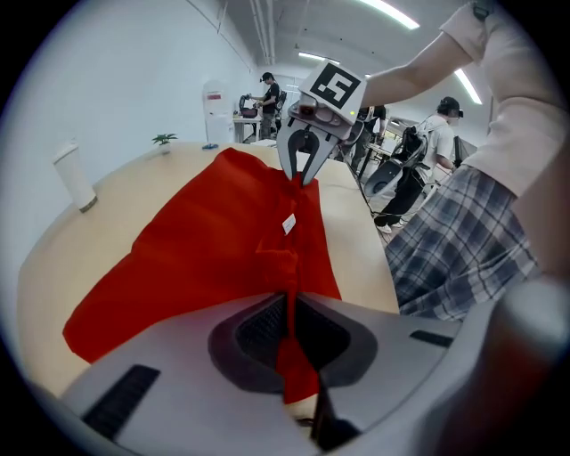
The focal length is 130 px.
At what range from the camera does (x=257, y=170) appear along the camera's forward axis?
23.5 cm

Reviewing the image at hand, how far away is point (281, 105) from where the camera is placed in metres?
2.168

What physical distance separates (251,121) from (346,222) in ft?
9.852

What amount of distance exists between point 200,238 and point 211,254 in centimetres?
2.7

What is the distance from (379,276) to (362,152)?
2804mm

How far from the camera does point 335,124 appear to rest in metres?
0.164

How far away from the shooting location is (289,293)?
0.103 m

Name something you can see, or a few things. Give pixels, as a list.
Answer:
- white tag (288, 223)

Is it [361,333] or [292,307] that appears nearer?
[361,333]

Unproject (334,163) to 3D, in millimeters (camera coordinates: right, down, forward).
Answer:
(185, -252, 488)

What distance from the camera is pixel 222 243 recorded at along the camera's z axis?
0.474 feet

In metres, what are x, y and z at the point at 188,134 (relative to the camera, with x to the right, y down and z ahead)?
(-1.032, -0.969, 1.043)

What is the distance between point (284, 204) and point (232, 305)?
0.151 meters

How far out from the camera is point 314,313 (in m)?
0.077

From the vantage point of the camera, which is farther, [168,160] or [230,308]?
[168,160]

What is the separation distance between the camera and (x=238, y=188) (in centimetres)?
20.1

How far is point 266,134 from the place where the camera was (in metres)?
2.513

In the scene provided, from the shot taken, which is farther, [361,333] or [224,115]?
[224,115]
